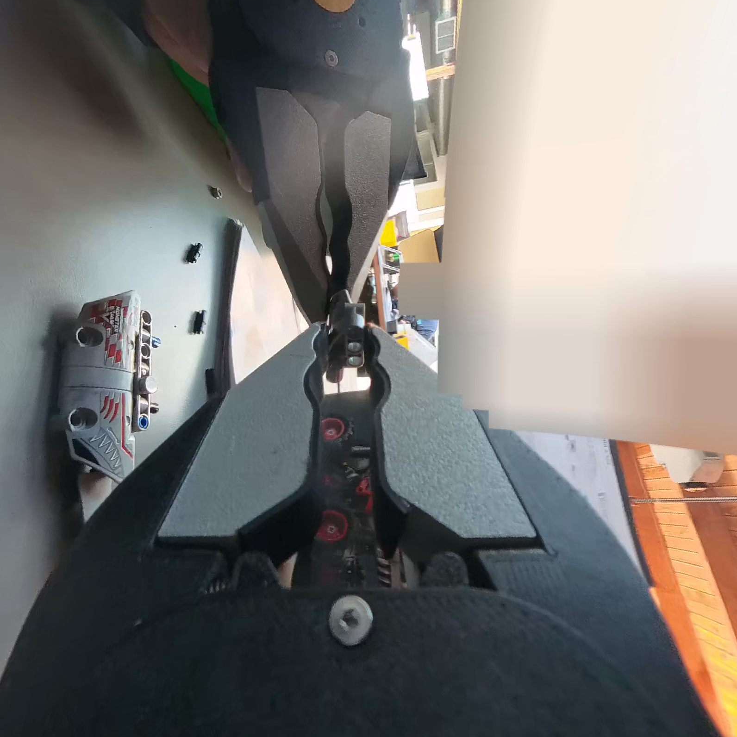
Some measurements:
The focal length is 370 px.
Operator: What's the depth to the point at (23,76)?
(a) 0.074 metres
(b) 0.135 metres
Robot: b
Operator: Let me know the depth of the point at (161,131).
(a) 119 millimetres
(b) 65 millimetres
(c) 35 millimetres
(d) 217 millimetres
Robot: d
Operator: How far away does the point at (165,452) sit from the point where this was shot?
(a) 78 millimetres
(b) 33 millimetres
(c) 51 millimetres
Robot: a
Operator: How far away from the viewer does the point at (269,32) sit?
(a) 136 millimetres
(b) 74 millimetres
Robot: a
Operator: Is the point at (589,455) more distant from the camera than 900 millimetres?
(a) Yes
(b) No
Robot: b
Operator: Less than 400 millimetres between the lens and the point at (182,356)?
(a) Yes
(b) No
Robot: a
